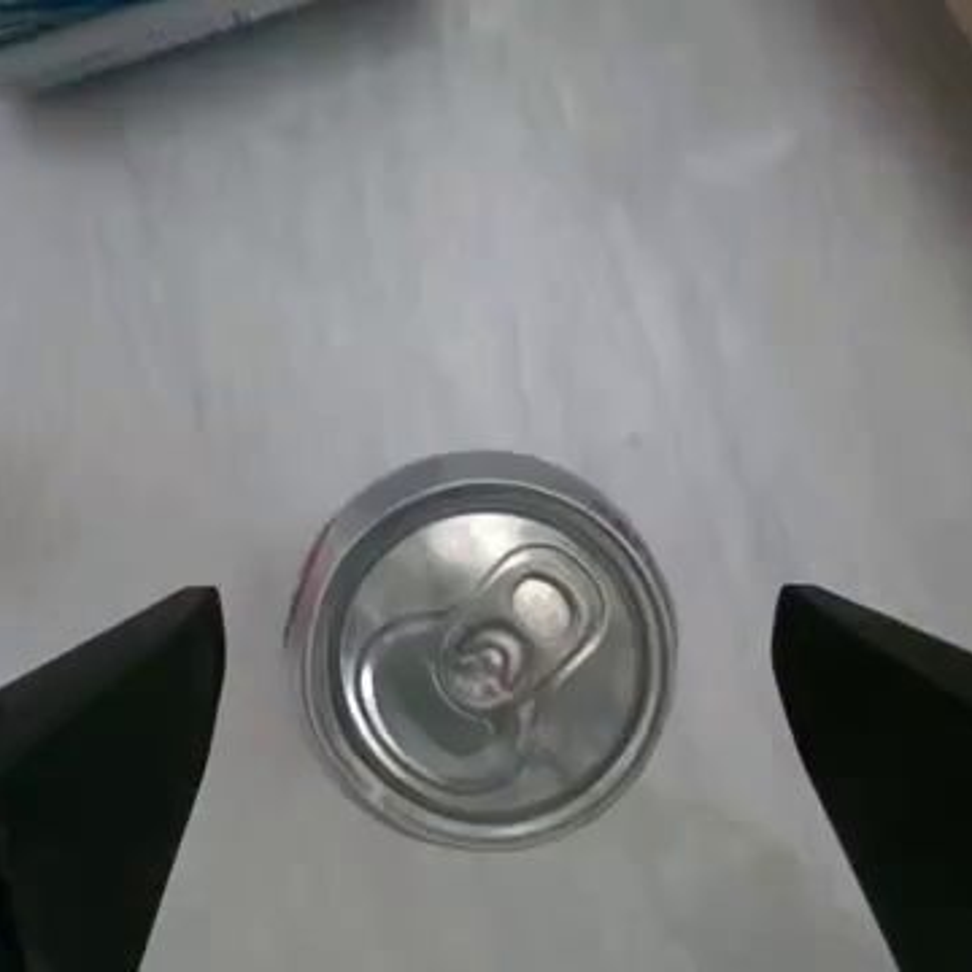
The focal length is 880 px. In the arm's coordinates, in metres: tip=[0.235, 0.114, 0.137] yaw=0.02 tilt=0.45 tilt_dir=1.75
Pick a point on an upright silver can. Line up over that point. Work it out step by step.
Upright silver can: pixel (484, 657)
Going straight down, the gripper lands at: (501, 622)
Gap right in the image ~ -0.002 m
Gap up in the image ~ -0.005 m
Image right, in the arm's axes = (cos(yaw), sin(yaw)) = (cos(0.02), sin(0.02)) = (1.000, 0.020)
Image up, in the arm's axes = (-sin(yaw), cos(yaw)) = (-0.020, 1.000)
Move = gap right * image right + gap up * image up = -0.002 * (1.000, 0.020) + (-0.005) * (-0.020, 1.000) = (-0.002, -0.005) m
New position = tip + move = (0.235, 0.114) + (-0.002, -0.005) = (0.233, 0.109) m
Length of the move = sqrt((-0.002)**2 + (-0.005)**2) = 0.005 m
Lined up already (within 0.02 m)? 0.005 < 0.02, so yes
